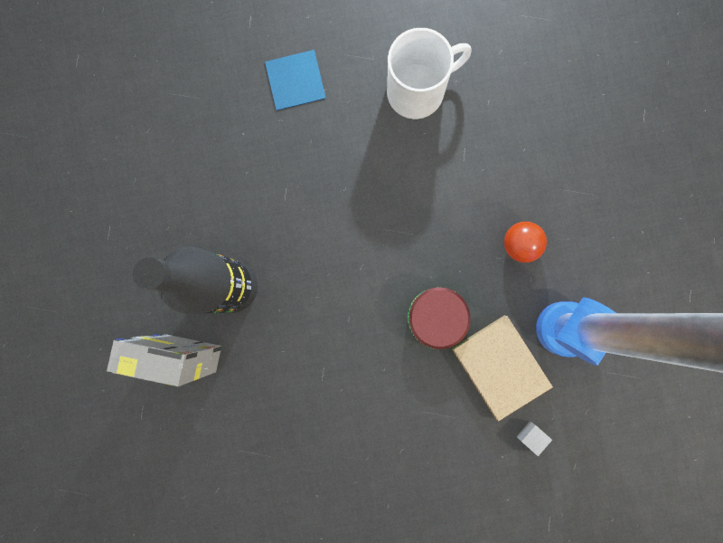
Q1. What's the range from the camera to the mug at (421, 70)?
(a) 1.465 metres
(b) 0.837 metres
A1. b

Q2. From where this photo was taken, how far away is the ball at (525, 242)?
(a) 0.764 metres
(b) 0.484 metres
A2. a

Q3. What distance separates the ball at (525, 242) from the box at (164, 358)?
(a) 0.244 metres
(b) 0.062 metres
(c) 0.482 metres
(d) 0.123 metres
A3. c

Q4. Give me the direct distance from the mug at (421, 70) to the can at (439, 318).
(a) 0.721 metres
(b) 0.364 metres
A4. b

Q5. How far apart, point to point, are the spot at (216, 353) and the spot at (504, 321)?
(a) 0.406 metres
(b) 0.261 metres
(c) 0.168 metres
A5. a

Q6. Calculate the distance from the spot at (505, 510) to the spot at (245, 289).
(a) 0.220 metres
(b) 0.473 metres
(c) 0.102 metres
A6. b

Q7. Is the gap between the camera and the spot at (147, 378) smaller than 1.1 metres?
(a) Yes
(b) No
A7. a

